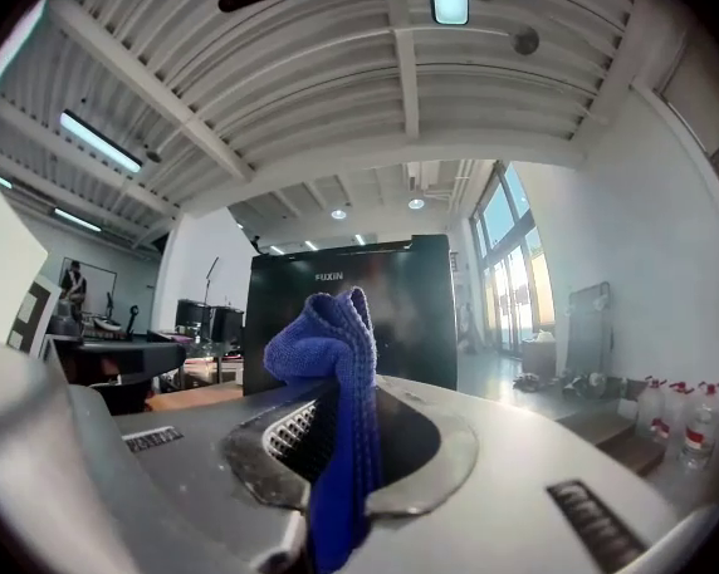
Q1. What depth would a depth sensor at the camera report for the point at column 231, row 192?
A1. It's about 2.0 m away.

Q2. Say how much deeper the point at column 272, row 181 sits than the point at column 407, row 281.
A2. Estimated 1.6 m.

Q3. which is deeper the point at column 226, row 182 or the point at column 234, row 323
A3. The more distant is the point at column 234, row 323.

